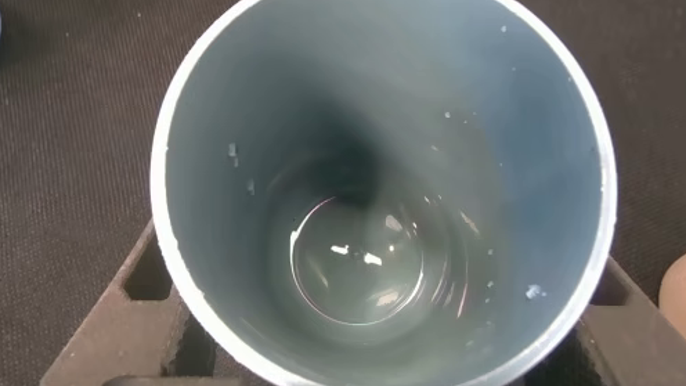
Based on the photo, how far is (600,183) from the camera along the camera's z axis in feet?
0.29

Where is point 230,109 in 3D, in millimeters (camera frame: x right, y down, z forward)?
(-29, -21, 113)

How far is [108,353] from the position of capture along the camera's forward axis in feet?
0.29

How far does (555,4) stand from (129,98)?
0.21 m

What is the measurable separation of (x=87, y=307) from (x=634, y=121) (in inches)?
9.88

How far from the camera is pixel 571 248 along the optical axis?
9.5 cm

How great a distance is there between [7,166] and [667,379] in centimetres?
22.6

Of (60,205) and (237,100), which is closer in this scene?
(237,100)

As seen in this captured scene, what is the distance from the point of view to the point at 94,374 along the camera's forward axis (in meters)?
0.09

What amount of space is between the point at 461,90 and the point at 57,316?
165mm

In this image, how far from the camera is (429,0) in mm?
106

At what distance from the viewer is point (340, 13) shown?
11.1 cm

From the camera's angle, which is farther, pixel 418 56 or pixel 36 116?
pixel 36 116

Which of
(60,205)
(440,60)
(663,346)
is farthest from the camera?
(60,205)

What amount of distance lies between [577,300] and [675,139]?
0.18m

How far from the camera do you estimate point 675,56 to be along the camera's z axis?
22.6 cm

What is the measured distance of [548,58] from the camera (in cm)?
9.8

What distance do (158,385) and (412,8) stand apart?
100 mm

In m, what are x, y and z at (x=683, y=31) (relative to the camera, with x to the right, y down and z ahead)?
(0.173, -0.082, 0.231)

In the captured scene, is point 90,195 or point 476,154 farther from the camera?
point 90,195

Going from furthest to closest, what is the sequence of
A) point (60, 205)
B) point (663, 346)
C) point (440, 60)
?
1. point (60, 205)
2. point (440, 60)
3. point (663, 346)

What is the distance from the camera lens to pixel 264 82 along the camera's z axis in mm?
120

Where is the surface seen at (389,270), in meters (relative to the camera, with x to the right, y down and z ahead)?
(0.019, 0.033, 0.192)
